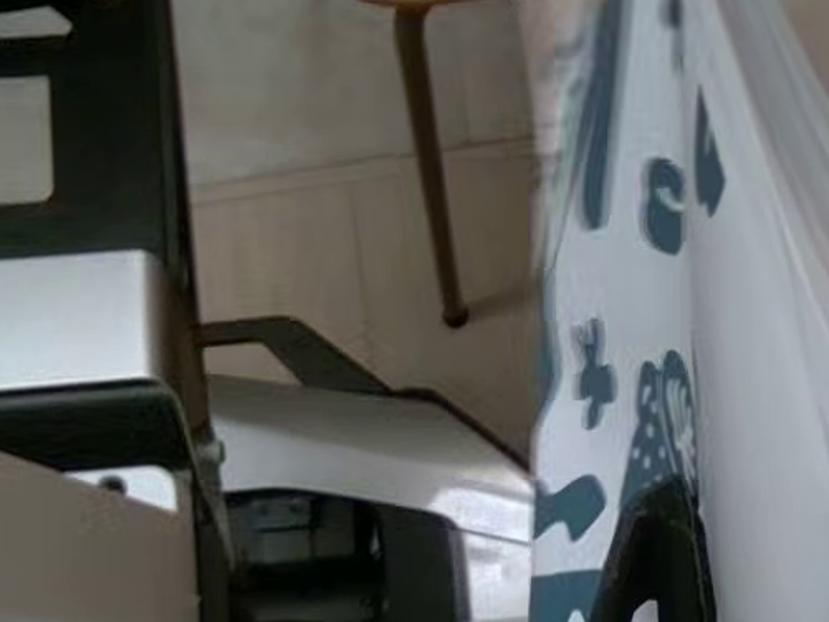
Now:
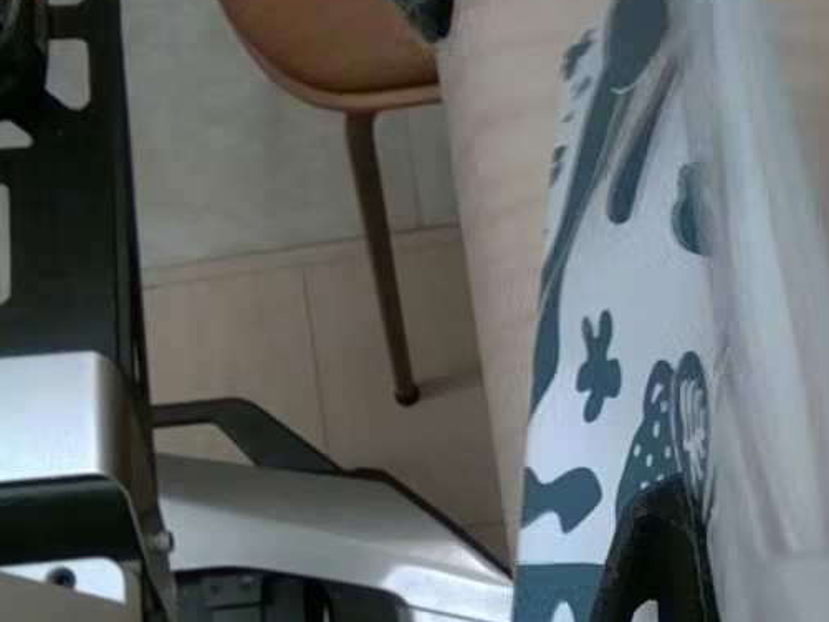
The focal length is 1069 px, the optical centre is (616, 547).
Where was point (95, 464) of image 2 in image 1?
[144, 368]
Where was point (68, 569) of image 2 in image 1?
[119, 477]
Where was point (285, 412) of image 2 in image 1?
[332, 331]
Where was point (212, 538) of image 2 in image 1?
[260, 460]
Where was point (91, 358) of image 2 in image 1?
[139, 257]
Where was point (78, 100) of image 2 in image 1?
out of view
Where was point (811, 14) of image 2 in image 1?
out of view
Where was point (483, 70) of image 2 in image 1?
out of view
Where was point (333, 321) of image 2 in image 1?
[379, 242]
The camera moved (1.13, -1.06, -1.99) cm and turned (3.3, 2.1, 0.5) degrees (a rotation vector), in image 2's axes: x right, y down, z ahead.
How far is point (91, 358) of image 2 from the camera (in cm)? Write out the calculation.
In image 1: (139, 257)
Lens distortion: small
Corrected for the turn = (139, 257) rotated by (-3.3, -2.1, -0.5) degrees = (96, 322)
Parallax in y = 322 − 358 = -36 px
Pixels from centre = 322 − 547 = -225 px
Depth = (focal length × move down − pixels from centre × move ahead) ÷ parallax = (1069 × (-1.06) − (-225) × (-1.99)) ÷ (-36) = (-1133.14 − 447.75) ÷ (-36) = -1580.89 ÷ (-36) = 43.9 cm
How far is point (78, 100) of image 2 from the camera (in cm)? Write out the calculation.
In image 1: out of view, so can't triangulate
Estimated depth ≈ 46.4 cm
